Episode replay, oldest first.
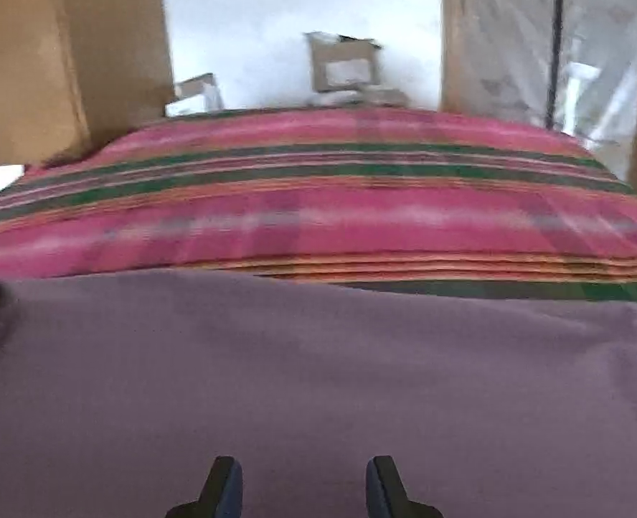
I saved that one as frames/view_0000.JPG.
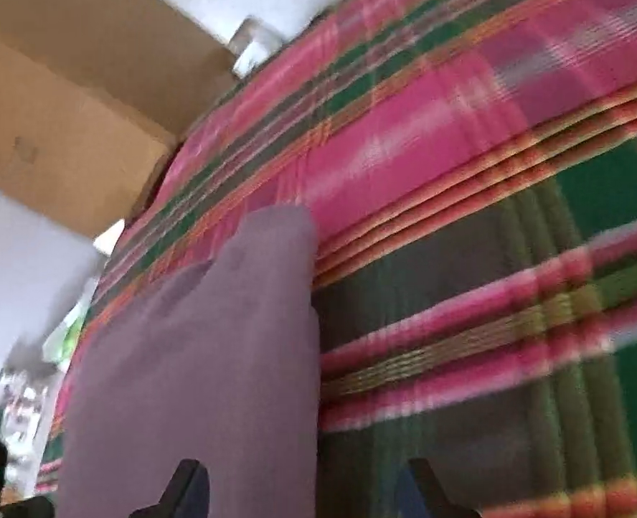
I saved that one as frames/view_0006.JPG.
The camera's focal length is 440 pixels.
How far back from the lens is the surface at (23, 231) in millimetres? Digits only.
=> 1579
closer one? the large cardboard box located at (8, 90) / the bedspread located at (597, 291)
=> bedspread
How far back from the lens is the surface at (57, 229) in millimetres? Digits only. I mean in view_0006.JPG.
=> 1701
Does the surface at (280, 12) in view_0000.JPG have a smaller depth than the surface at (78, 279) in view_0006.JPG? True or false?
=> true
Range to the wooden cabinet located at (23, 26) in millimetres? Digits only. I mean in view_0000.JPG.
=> 921
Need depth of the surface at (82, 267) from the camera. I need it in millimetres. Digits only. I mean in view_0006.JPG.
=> 1745
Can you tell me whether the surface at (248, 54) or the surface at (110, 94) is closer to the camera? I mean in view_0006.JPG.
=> surface at (110, 94)
